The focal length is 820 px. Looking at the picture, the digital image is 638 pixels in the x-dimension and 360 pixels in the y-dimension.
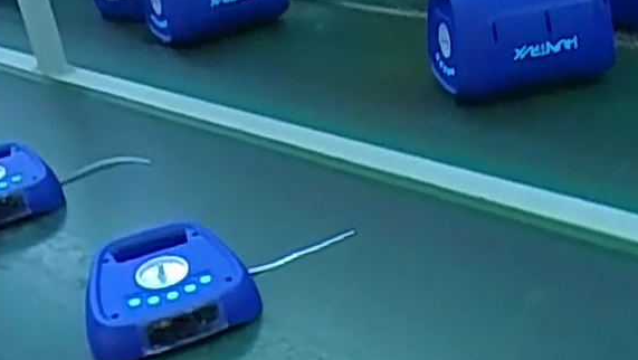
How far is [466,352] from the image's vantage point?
0.716 metres

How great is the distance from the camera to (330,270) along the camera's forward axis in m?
0.848

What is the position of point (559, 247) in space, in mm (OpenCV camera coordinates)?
(231, 65, 777)

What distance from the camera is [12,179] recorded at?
96.9cm

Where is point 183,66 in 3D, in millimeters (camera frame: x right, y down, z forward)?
(-199, -167, 1214)

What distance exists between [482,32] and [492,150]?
172 millimetres

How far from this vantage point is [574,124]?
1090 millimetres

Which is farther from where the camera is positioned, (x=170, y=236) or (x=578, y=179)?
(x=578, y=179)

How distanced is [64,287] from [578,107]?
682 millimetres

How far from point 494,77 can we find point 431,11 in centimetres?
12.5

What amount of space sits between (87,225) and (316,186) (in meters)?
0.310

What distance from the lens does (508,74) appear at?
104.0 cm

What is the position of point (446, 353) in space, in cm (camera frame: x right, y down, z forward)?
(11.2, 15.2, 71.5)

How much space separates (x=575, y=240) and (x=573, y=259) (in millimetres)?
22

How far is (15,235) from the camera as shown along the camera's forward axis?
947 millimetres

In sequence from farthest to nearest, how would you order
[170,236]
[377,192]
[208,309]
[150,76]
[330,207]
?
[150,76]
[330,207]
[377,192]
[170,236]
[208,309]

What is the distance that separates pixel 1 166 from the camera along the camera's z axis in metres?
0.956

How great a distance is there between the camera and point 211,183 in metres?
1.071

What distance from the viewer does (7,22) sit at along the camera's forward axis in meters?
1.360

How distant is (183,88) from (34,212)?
353 mm

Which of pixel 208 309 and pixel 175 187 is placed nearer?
pixel 208 309

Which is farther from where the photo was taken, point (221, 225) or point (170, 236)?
point (221, 225)

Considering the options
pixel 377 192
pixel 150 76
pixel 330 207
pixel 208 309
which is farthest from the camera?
pixel 150 76
